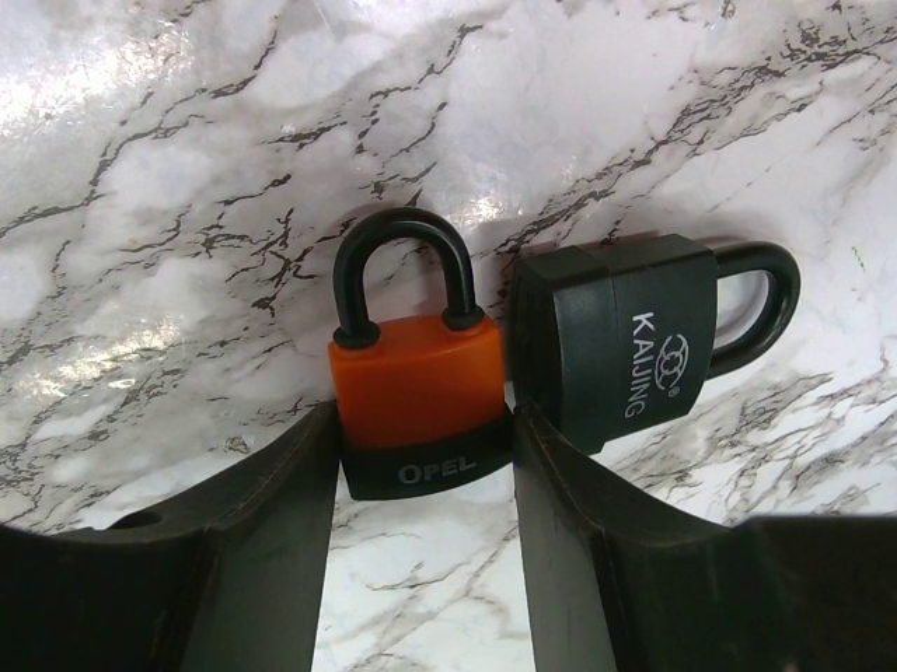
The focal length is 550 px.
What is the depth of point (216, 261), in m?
0.124
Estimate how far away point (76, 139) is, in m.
0.106
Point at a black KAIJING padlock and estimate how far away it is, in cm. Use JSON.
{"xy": [617, 350], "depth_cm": 13.2}
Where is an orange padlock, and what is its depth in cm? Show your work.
Location: (415, 378)
Endpoints: (397, 207), (434, 493)
Span in the image = √((434 − 397)² + (493 − 207)²) = 288 px
Actual span ≈ 7.2 cm
Depth = focal length × actual span ÷ span in the image = 550 × 7.2 ÷ 288 = 13.8 cm
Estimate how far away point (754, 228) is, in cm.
16.2
